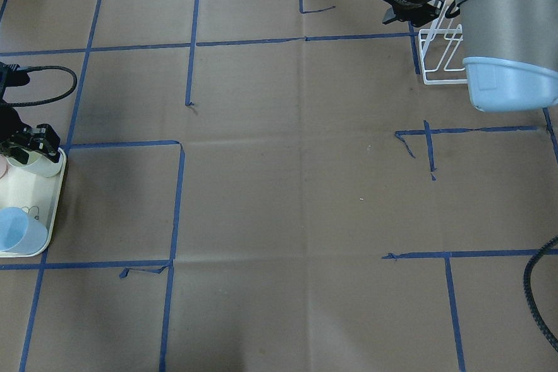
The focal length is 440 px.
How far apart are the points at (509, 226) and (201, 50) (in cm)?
72.0
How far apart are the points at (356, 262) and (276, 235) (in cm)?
15.1
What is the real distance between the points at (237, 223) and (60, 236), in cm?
33.5
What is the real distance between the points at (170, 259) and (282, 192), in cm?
23.6
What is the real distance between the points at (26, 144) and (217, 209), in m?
0.341
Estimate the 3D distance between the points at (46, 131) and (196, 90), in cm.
30.9
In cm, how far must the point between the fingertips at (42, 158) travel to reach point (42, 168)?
2.9
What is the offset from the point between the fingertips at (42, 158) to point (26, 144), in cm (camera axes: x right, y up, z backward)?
1.9, 2.6, 8.2
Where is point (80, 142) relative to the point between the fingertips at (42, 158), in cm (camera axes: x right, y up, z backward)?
2.9, 3.0, -8.6
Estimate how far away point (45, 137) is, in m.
0.726
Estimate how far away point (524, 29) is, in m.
0.343
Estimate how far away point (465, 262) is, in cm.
77.0
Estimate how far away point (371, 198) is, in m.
0.826
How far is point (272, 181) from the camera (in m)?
0.849
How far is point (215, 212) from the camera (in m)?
0.831
